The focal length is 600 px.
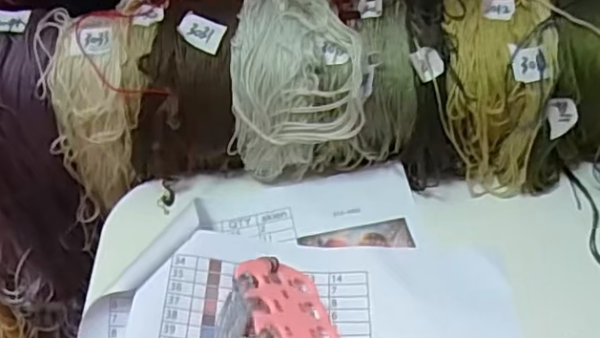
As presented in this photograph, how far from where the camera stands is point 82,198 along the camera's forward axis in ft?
1.367

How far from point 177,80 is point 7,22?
112 millimetres

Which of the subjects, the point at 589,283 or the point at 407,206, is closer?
the point at 589,283

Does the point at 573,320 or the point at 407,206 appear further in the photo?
the point at 407,206

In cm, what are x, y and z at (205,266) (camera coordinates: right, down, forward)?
(-5.3, 5.5, 33.8)

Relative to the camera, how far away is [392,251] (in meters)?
0.360

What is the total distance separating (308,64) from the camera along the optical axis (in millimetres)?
340

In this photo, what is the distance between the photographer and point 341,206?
0.382 metres

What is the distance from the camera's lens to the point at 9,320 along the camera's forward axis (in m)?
0.495

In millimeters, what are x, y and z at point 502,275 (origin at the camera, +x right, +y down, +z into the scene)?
(115, 60, 344)

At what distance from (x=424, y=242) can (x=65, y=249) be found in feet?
0.847

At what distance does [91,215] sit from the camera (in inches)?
16.75

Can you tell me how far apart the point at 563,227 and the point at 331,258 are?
14.1cm

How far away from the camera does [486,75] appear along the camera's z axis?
339 mm

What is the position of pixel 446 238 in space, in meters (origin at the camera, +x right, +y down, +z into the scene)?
(0.088, 0.042, 0.363)

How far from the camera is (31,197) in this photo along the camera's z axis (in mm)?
400

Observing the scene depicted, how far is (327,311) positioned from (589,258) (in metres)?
0.156

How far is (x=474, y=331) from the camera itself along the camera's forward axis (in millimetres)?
323

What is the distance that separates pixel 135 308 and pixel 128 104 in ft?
0.386

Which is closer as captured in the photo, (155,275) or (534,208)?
(155,275)

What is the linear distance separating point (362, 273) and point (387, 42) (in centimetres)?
13.5
